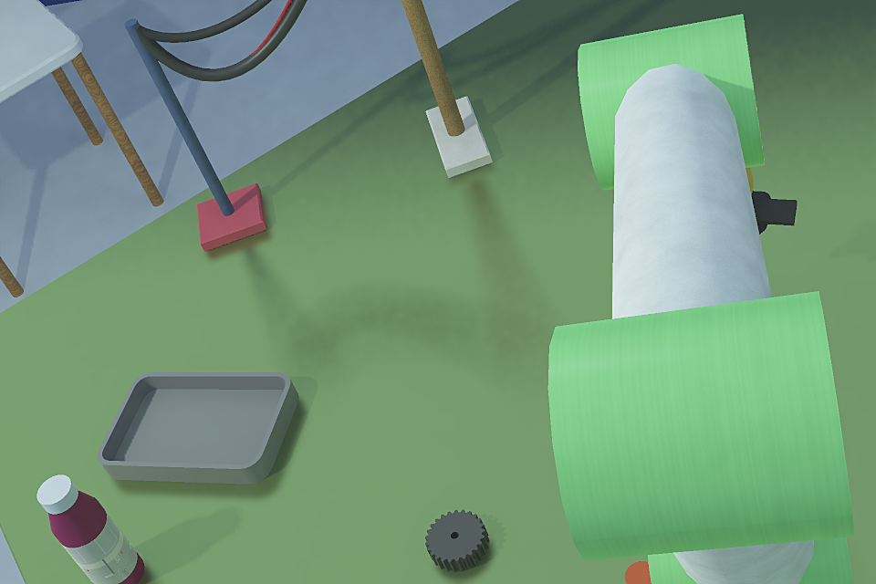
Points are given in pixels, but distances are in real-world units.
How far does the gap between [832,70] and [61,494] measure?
2.856ft

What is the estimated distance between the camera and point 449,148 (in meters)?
1.448

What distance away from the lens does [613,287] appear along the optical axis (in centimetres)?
66.5

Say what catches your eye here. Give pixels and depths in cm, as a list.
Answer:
- bottle (89, 534): 110.1 cm
- gear (457, 540): 107.6 cm

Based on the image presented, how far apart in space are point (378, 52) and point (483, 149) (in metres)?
1.963

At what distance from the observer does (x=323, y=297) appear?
4.447 ft

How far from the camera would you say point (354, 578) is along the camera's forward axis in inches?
43.18

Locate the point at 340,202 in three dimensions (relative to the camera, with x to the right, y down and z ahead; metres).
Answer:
(-0.107, -0.099, 1.460)

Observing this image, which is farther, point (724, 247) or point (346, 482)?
point (346, 482)

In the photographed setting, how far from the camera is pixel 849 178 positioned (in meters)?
1.264

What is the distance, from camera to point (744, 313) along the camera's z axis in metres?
0.546

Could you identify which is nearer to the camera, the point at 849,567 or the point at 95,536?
the point at 849,567

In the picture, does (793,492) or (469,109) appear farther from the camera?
(469,109)

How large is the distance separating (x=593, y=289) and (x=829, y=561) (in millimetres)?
539

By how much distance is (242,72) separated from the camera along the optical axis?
136.2 centimetres

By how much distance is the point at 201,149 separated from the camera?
1415 mm

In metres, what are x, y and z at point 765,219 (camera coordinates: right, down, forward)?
(0.259, -0.057, 1.054)

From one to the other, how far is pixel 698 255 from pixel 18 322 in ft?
3.373
